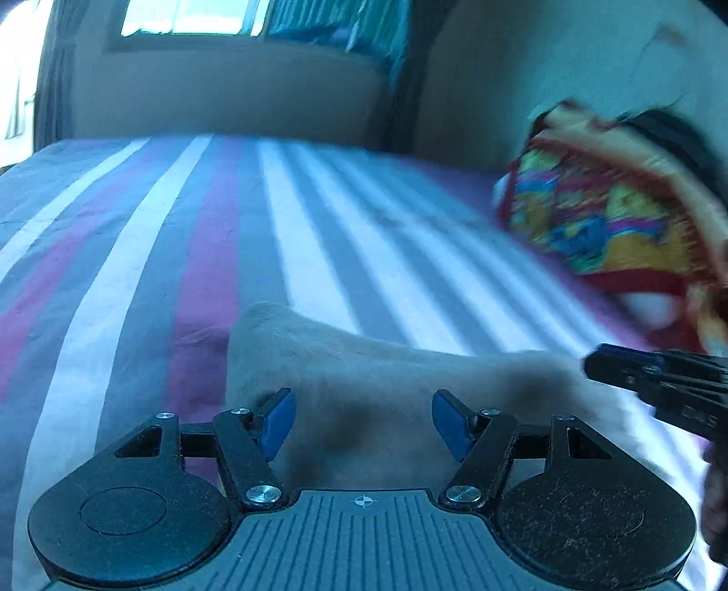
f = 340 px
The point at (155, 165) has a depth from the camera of 567 millimetres.
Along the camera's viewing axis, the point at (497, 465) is 70 millimetres out.
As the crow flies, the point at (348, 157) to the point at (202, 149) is 417 millimetres.
